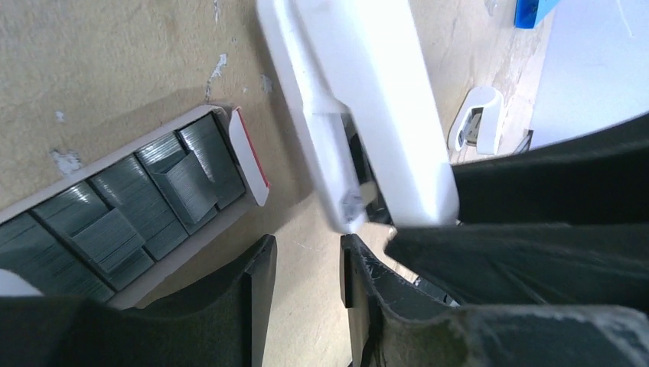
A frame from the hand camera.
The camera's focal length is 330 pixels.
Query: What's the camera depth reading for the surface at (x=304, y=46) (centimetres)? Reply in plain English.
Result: The distance from the camera to the surface at (x=304, y=46) comes out to 10.3 centimeters.
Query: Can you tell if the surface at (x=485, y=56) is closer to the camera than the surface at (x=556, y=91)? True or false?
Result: true
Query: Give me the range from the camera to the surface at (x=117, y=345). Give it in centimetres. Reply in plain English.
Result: The camera is separated from the surface at (x=117, y=345) by 4.1 centimeters.
